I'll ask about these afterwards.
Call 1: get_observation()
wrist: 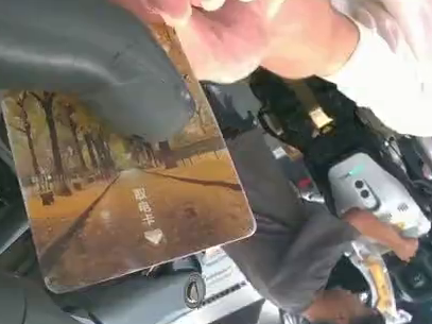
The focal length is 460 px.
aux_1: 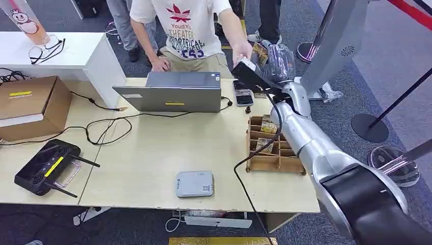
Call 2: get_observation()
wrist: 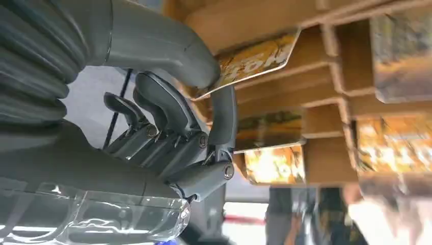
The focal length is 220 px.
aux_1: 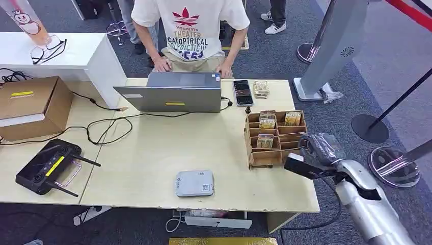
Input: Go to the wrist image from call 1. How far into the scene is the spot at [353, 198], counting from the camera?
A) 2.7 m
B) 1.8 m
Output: B) 1.8 m
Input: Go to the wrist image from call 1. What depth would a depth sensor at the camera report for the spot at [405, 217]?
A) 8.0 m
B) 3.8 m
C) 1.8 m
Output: C) 1.8 m
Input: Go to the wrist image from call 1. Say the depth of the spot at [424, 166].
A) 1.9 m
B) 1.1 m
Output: A) 1.9 m
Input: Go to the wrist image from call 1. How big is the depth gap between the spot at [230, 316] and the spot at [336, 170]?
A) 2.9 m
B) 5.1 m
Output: B) 5.1 m
